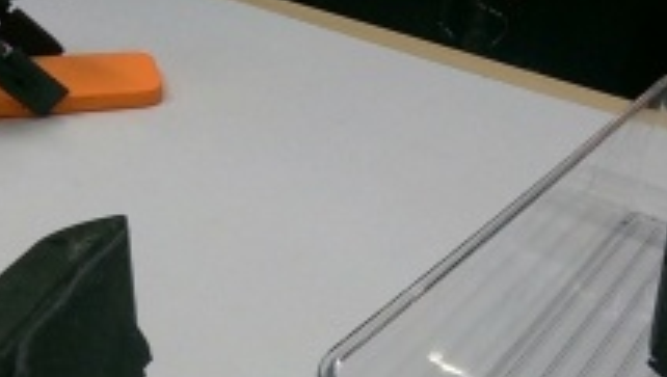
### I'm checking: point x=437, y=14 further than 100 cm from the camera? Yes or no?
yes

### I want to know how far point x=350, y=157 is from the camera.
It's roughly 39 cm from the lens.

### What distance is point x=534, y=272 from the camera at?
24 cm from the camera.

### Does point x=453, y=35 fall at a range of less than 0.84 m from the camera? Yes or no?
no

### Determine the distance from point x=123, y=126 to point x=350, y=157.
Somewhere around 14 cm.

